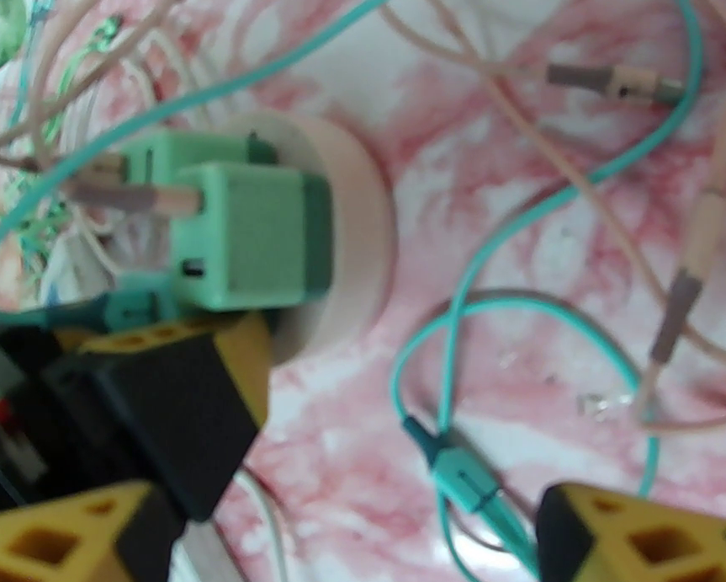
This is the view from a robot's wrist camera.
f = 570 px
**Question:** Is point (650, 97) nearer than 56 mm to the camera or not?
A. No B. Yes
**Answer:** A

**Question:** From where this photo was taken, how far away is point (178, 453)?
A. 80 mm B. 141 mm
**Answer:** B

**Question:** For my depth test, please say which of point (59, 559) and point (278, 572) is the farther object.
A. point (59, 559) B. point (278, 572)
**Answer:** B

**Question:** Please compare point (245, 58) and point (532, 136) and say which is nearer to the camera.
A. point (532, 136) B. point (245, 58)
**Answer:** A

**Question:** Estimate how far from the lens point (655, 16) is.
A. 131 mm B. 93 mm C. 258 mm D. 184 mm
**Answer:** A

